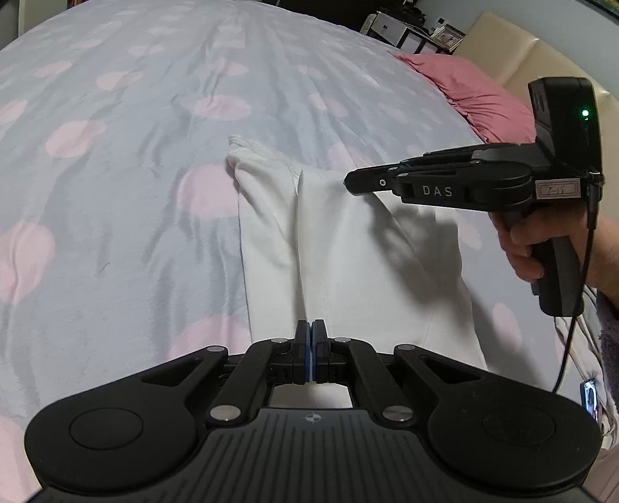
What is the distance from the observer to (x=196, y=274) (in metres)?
0.20

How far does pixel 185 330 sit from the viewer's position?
0.17 m

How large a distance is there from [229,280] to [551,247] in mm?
237

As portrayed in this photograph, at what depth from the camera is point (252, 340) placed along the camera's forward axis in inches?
7.26

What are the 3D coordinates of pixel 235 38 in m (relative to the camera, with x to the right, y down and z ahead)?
(-0.170, -0.484, 0.524)

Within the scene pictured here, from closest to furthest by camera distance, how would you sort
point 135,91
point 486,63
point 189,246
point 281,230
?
point 189,246 → point 281,230 → point 135,91 → point 486,63

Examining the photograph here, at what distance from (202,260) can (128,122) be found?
0.20 metres

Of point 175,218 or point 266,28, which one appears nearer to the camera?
point 175,218

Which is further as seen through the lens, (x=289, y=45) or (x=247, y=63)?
(x=289, y=45)

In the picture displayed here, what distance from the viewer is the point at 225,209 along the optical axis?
0.24m

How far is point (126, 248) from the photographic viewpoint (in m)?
0.19

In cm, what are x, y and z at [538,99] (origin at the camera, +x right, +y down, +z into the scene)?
(16.2, -10.9, 14.0)

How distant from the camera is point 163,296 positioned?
0.592 feet

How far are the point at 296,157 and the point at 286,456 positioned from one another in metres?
0.31

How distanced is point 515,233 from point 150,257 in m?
0.26

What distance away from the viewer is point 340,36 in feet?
2.94

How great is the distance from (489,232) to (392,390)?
43.4 cm

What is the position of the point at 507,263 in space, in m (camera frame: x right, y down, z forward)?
(0.308, 0.017, 0.383)

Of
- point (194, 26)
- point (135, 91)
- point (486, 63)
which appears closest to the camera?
point (135, 91)

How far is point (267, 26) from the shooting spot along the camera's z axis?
677 mm

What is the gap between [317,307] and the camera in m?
0.19

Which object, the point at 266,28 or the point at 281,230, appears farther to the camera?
the point at 266,28

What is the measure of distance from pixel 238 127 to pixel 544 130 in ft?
1.00
